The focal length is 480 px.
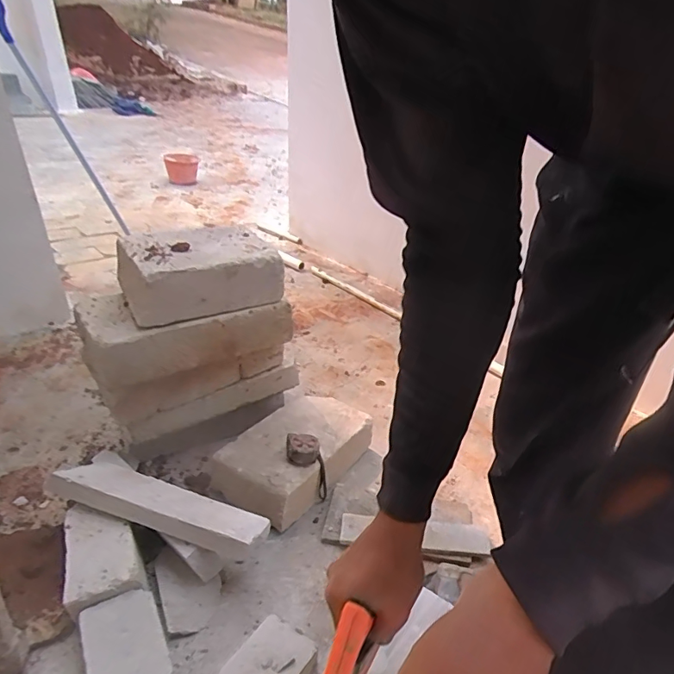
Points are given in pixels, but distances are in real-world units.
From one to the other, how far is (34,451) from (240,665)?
0.776 meters

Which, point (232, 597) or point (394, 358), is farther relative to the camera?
point (394, 358)

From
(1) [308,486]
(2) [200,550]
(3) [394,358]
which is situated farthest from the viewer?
(3) [394,358]

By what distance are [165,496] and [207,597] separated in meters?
0.194

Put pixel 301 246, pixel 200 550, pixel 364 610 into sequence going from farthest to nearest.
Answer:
pixel 301 246 → pixel 200 550 → pixel 364 610

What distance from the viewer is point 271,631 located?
0.711 meters

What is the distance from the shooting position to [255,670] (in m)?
0.666

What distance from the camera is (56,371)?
1434 millimetres

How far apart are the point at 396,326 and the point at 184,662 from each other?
4.308ft

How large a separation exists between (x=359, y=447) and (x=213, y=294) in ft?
1.697

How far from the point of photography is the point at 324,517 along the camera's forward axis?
993 millimetres

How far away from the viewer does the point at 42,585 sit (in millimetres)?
872

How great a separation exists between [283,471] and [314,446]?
0.081 m

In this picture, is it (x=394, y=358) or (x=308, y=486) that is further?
(x=394, y=358)

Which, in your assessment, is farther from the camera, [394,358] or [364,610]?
[394,358]

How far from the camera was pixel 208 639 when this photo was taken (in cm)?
77.8

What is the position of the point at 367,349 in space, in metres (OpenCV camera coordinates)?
(0.112, 0.051, 1.671)

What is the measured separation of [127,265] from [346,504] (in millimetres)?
673

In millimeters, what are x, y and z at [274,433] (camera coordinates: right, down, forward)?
(-136, 222, 1078)

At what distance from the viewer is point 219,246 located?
0.996m

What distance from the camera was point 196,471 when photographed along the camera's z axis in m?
1.116

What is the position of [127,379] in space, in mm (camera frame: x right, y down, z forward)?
(-383, 84, 920)

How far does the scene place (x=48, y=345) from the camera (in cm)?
154.1
